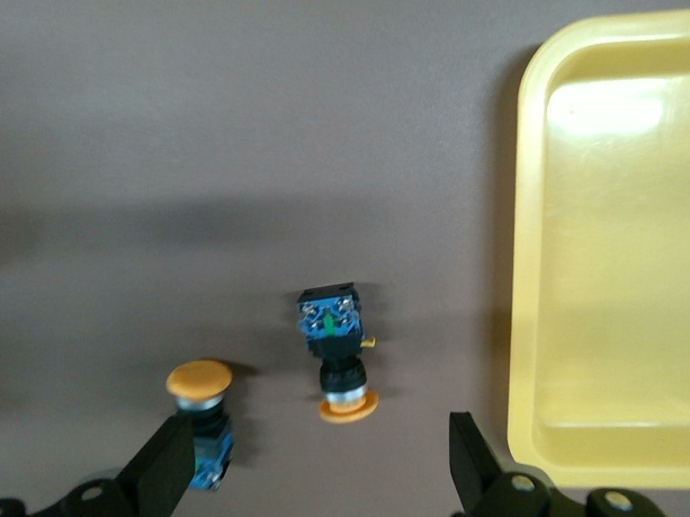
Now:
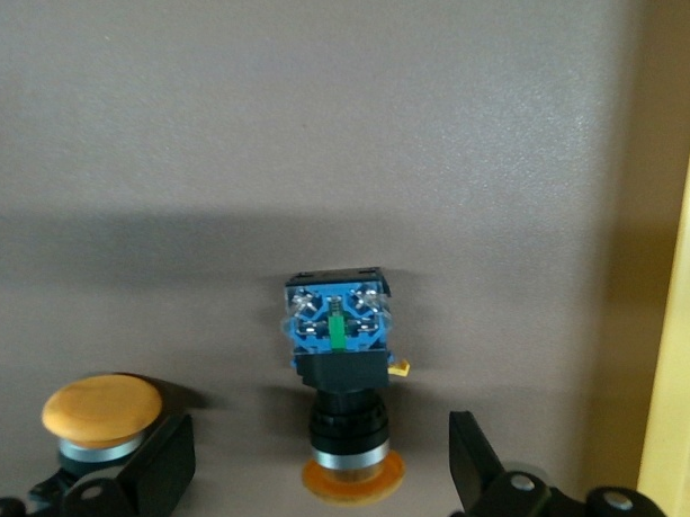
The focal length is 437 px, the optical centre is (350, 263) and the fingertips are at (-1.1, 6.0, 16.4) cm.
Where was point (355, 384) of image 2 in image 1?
[343, 354]
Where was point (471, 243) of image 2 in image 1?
[406, 262]
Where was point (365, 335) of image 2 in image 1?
[345, 325]
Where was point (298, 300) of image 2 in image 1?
[305, 309]
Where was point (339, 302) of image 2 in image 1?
[328, 308]
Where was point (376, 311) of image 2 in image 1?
[349, 312]
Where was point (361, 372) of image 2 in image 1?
[345, 346]
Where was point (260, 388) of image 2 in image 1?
[288, 360]
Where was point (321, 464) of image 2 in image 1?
[328, 400]
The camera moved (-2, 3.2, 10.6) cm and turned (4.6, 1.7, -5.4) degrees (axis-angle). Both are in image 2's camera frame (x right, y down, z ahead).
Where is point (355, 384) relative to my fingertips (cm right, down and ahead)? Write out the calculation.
Same point in image 1: (343, 354)
Lens distortion: small
Corrected for the turn = (343, 354) rotated by (-4.6, -1.7, 5.4) degrees = (319, 390)
Shift in x = 319 - 355 = -36 px
Pixels from centre = 319 - 350 = -31 px
Depth = (focal length · move right - pixels from centre · move ahead) / shift = (437 · (-2) - (-31) · 10.6) / (-36) = (-874 - (-328.6)) / (-36) = -545.4 / (-36) = 15.1 cm
Right of the camera = (x - centre x) · depth / focal length = (355 - 350) · 15.1 / 437 = 0.2 cm
Down from the camera = (y - centre y) · depth / focal length = (384 - 263) · 15.1 / 437 = 4.2 cm
Offset = (right, down, depth) - fingertips = (0.2, 4.2, 15.1) - (-1.1, 6.0, 16.4) = (1.3, -1.8, -1.3) cm
Would closing now pinch that exact spot? no
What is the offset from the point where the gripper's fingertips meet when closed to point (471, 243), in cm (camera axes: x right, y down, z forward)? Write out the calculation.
Same point in image 1: (406, 262)
Lens distortion: small
Corrected for the turn = (406, 262) rotated by (-4.6, -1.7, 5.4) degrees = (391, 302)
Shift in x = 391 - 471 = -80 px
Pixels from centre = 391 - 350 = 41 px
Depth = (focal length · move right - pixels from centre · move ahead) / shift = (437 · (-2) - 41 · 10.6) / (-80) = (-874 - 434.6) / (-80) = -1308.6 / (-80) = 16.4 cm
Right of the camera = (x - centre x) · depth / focal length = (471 - 350) · 16.4 / 437 = 4.5 cm
Down from the camera = (y - centre y) · depth / focal length = (243 - 263) · 16.4 / 437 = -0.8 cm
Offset = (right, down, depth) - fingertips = (4.5, -0.8, 16.4) - (-1.1, 6.0, 16.4) = (5.6, -6.8, 0.0) cm
Would closing now pinch that exact spot? no
